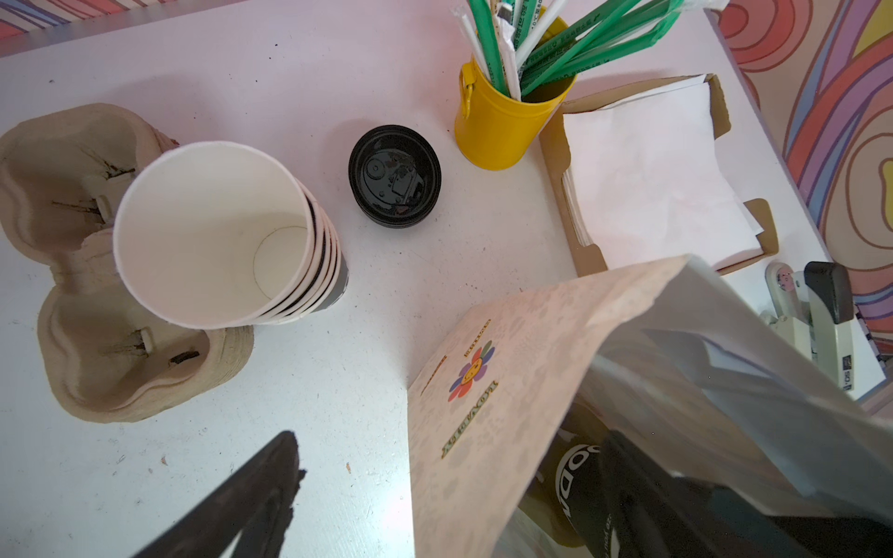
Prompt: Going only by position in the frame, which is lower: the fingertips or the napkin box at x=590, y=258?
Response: In the frame, the fingertips appear lower than the napkin box at x=590, y=258.

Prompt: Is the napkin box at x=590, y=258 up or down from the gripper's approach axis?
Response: In the tool frame, pointing straight at the napkin box at x=590, y=258 requires the gripper to move down.

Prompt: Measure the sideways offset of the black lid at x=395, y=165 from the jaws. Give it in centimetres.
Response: Roughly 5.4 cm to the left for the black lid at x=395, y=165.

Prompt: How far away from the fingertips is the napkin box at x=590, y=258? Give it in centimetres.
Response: Around 29.4 cm to the napkin box at x=590, y=258.

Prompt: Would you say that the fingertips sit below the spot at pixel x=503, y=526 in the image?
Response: No.

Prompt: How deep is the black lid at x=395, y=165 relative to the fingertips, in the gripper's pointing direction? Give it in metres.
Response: Approximately 0.276 m.

